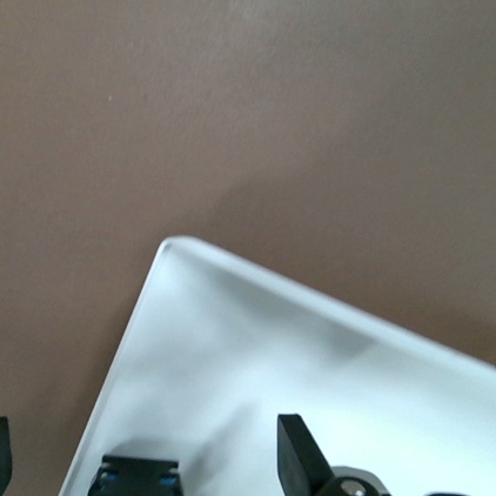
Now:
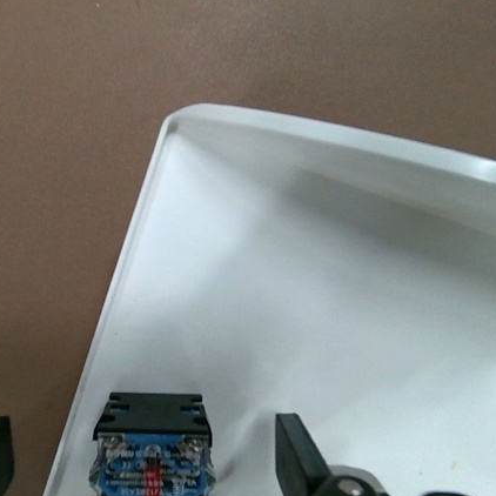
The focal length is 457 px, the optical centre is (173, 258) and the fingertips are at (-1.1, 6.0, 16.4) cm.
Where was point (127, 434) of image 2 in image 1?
out of view
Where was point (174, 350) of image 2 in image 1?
[159, 421]
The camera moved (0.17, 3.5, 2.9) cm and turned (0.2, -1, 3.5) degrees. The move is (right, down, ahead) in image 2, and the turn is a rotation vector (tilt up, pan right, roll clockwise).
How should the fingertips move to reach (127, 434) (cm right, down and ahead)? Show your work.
Same point in image 1: out of view, so can't triangulate
Depth ≈ 14.0 cm
Right of the camera = (x - centre x) × depth / focal length = (127 - 173) × 14.0 / 457 = -1.4 cm
Down from the camera = (y - centre y) × depth / focal length = (434 - 258) × 14.0 / 457 = 5.4 cm
Offset = (right, down, depth) - fingertips = (-1.4, 5.4, 14.0) - (-1.1, 6.0, 16.4) = (-0.3, -0.6, -2.4) cm
Between the fingers? yes
